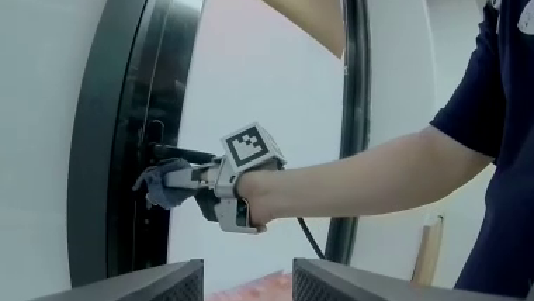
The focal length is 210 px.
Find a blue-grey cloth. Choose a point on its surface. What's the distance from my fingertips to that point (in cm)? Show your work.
Where the fingertips would meet: pixel (258, 262), depth ≈ 11.0 cm
Blue-grey cloth: pixel (167, 199), depth ≈ 34.3 cm
Forward = object depth - fingertip depth = 34.3 - 11.0 = 23.3 cm
Right of the fingertips ≈ -13.7 cm
Down from the fingertips ≈ 0.5 cm
Distance = sqrt(forward^2 + right^2 + down^2) = sqrt(23.3^2 + (-13.7)^2 + 0.5^2) = 27.0 cm
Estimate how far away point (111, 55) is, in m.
0.279
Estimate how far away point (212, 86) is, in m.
0.464
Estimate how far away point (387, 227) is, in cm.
81.4
